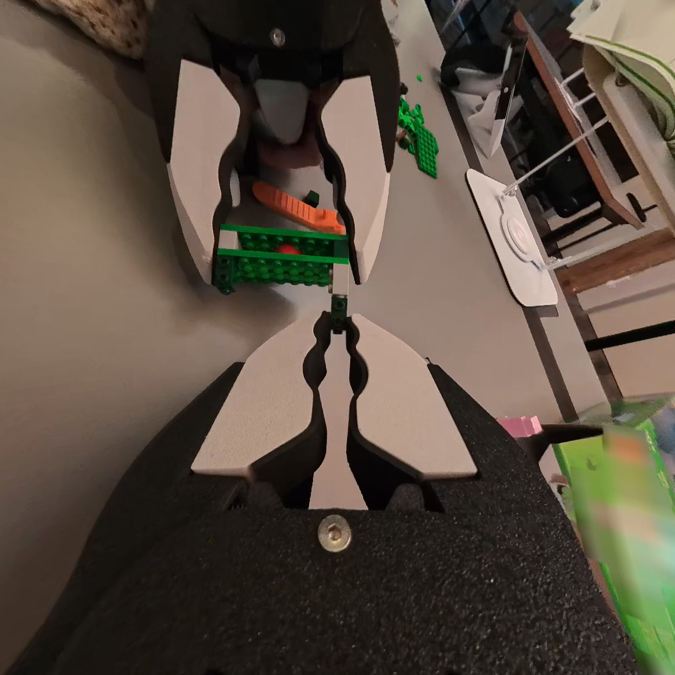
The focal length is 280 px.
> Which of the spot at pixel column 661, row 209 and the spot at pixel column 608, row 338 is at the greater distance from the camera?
the spot at pixel column 608, row 338
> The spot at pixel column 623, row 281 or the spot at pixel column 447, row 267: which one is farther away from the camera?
the spot at pixel column 623, row 281
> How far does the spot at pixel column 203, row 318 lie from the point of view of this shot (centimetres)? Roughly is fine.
about 15 centimeters
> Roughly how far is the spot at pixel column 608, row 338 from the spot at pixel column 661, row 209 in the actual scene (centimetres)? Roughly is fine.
about 120 centimeters
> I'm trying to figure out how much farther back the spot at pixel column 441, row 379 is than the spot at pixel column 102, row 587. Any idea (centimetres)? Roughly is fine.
about 4 centimeters
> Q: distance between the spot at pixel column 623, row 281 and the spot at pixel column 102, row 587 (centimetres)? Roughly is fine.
about 396 centimeters
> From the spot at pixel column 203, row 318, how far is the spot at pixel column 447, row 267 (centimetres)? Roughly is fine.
about 26 centimeters
